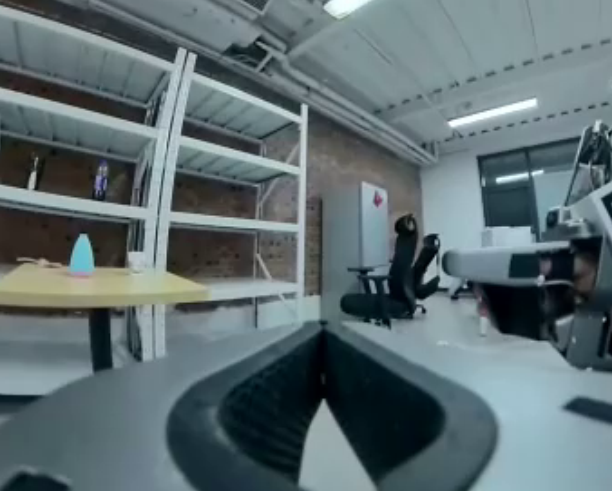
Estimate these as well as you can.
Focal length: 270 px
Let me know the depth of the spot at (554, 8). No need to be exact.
1.3m
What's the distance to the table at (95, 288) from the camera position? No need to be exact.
0.7m
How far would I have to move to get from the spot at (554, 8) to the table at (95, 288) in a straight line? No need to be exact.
3.6m
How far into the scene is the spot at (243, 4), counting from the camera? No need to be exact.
1.5m
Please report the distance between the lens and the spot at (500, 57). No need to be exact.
2.1m
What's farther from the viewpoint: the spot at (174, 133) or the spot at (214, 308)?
The spot at (214, 308)
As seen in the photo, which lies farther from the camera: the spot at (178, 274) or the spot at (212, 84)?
The spot at (178, 274)
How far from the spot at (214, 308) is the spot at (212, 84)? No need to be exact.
1.6m
